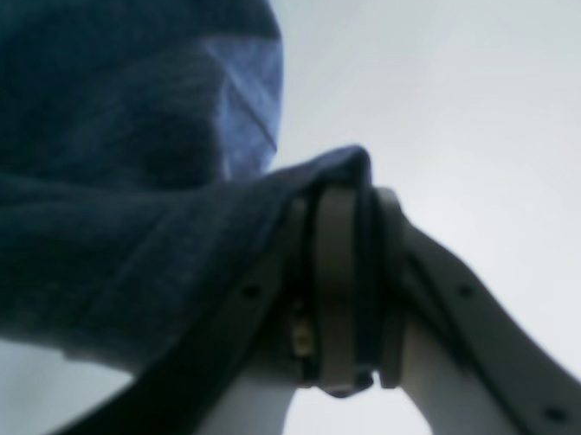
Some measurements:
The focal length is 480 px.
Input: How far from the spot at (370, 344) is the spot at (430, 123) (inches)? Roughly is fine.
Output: Approximately 6 inches
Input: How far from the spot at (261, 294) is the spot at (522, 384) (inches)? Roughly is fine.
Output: Approximately 2 inches
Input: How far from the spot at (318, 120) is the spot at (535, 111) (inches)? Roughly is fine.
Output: Approximately 5 inches
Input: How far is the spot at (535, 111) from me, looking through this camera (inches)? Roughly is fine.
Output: Approximately 9 inches
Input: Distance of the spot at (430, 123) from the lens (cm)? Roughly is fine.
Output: Approximately 22 centimeters
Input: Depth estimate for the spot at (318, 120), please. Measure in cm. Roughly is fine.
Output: Approximately 21 centimeters
